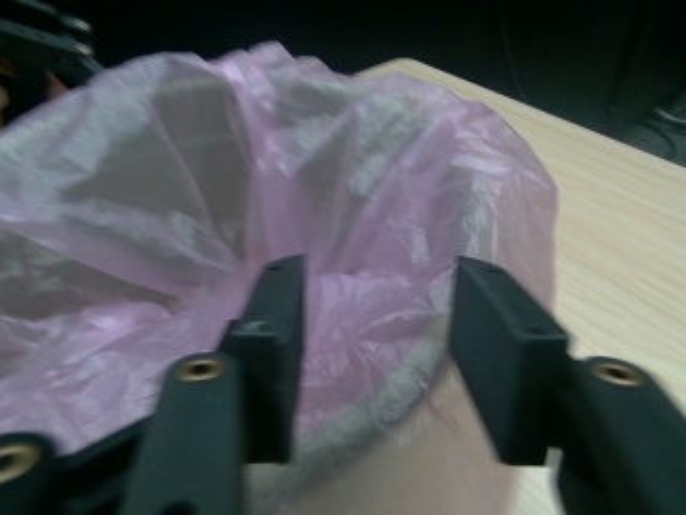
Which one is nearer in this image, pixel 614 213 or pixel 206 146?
pixel 206 146

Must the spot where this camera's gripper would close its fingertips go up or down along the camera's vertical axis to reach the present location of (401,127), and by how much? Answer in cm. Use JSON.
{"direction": "up", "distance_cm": 6.4}

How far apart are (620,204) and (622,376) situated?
1.478 ft

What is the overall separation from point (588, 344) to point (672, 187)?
0.230m

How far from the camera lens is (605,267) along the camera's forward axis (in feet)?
1.293

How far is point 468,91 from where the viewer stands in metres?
0.641

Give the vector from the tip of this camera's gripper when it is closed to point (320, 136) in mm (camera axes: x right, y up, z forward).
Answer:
(-18, 67, 122)

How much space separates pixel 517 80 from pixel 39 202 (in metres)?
1.682

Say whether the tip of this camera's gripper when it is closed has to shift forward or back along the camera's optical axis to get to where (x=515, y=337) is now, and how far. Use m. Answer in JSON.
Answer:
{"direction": "back", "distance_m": 0.043}

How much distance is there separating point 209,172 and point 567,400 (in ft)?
0.745

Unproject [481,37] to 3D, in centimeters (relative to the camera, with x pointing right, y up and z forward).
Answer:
(46.3, 73.8, 156.6)

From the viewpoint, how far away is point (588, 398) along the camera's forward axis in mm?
63

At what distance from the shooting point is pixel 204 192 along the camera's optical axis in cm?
25.9

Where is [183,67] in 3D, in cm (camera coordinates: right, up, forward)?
(-8.1, 9.6, 23.3)

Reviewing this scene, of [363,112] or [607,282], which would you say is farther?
[607,282]

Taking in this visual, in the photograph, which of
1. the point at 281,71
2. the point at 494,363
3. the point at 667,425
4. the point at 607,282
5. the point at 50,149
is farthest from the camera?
the point at 607,282

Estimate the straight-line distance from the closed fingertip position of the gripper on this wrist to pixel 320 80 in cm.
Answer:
15.2

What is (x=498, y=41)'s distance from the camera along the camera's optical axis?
154.7 centimetres

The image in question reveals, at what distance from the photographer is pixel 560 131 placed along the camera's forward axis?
21.66 inches

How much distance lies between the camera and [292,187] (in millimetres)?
248

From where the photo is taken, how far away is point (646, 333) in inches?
13.59

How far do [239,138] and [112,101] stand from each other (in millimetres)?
63

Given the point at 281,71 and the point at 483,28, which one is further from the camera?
the point at 483,28

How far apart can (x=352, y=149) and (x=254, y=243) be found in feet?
0.284

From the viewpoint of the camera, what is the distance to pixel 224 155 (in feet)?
0.834

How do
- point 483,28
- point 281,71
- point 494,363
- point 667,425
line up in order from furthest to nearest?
point 483,28 > point 281,71 > point 494,363 > point 667,425

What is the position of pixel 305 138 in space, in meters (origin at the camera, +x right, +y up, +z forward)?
(-0.019, 0.061, 0.239)
